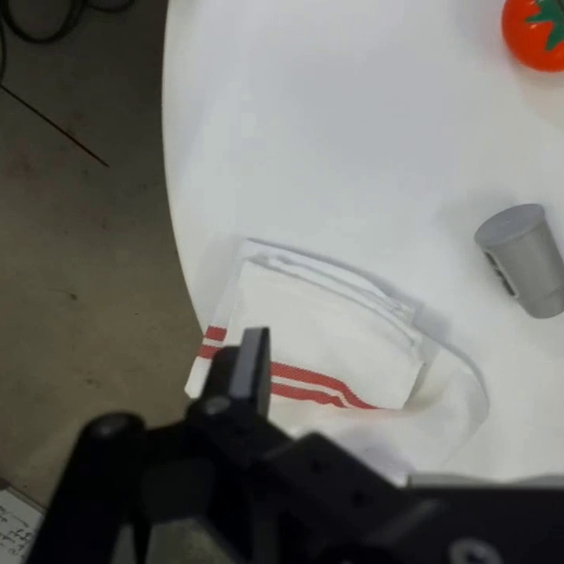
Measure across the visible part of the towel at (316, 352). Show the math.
Physical size ≈ 20.8 cm
Endpoints: (215, 310), (481, 421)
Size in the image = √((481 − 215)² + (421 − 310)²) = 288 px
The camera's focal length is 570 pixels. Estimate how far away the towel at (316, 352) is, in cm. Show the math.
Depth = focal length × physical size ÷ size in the image = 570 × 20.8 ÷ 288 = 41.2 cm
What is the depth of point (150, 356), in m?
1.402
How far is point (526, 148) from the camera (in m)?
0.383
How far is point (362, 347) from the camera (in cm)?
39.8
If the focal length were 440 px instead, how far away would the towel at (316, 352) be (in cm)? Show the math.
Depth = focal length × physical size ÷ size in the image = 440 × 20.8 ÷ 288 = 31.8 cm
